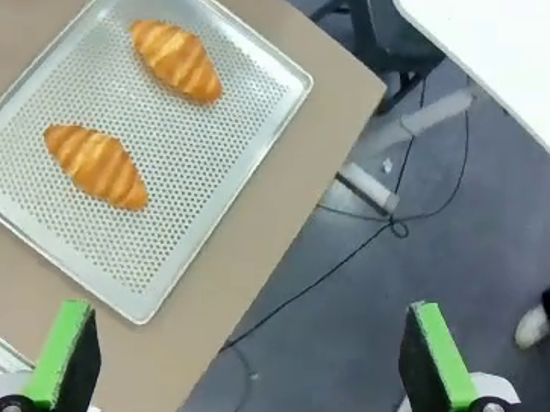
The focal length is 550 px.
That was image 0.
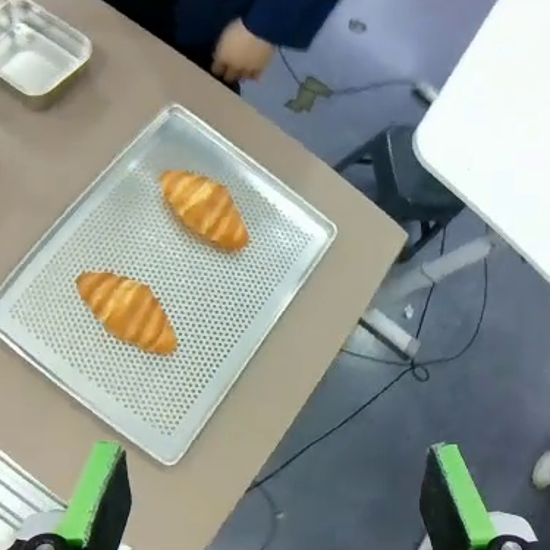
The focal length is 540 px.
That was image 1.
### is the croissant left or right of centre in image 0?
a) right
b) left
b

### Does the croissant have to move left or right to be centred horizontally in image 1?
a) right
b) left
a

